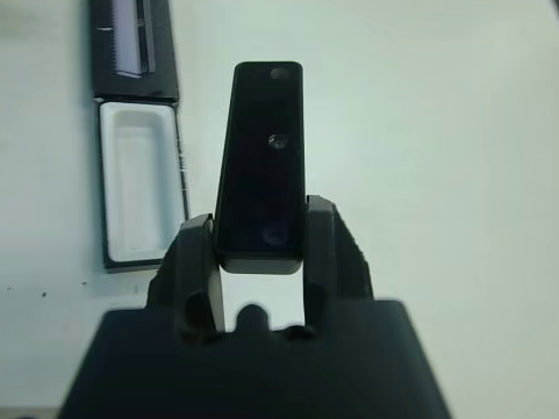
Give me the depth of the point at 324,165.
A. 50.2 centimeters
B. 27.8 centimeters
B. 27.8 centimeters
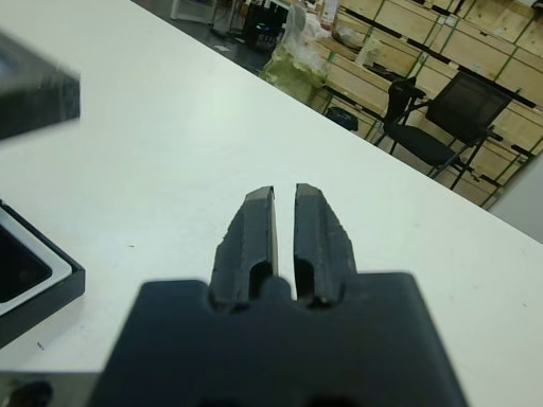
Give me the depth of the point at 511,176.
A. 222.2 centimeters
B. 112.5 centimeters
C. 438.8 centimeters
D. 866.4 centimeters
A. 222.2 centimeters
